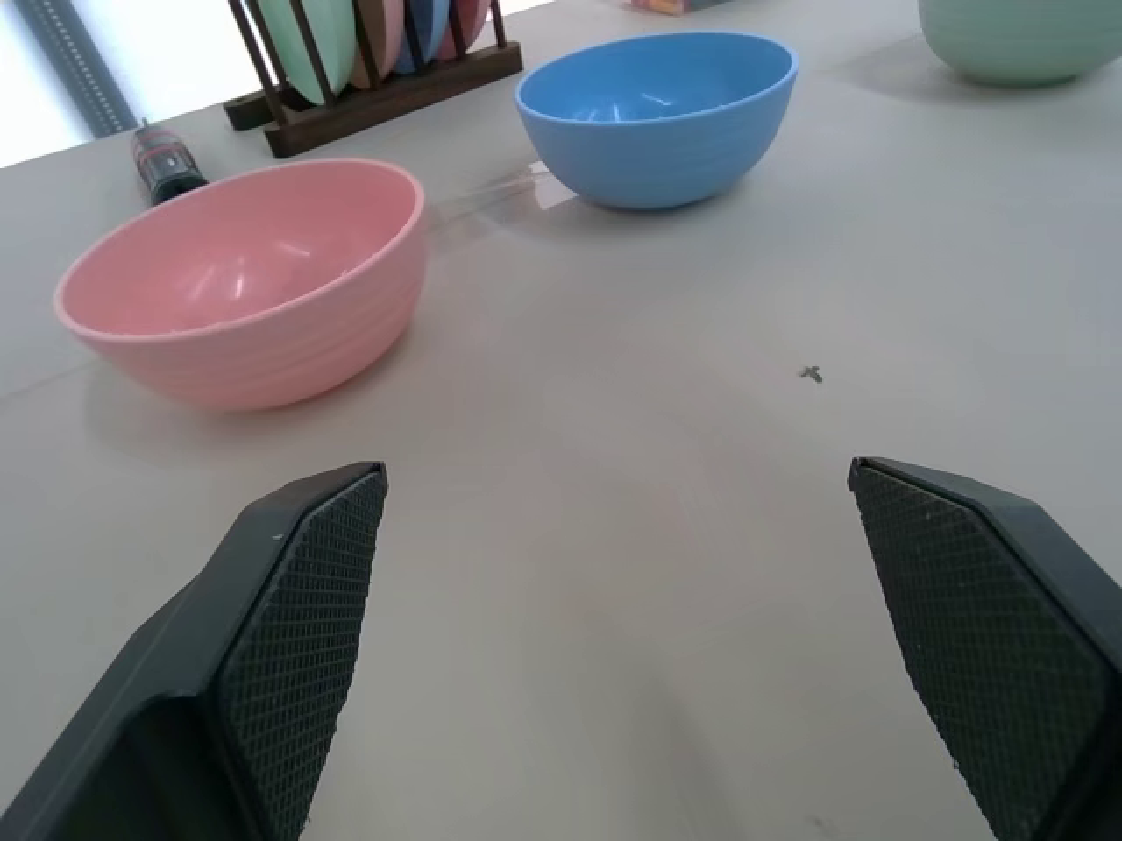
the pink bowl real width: 12 centimeters.
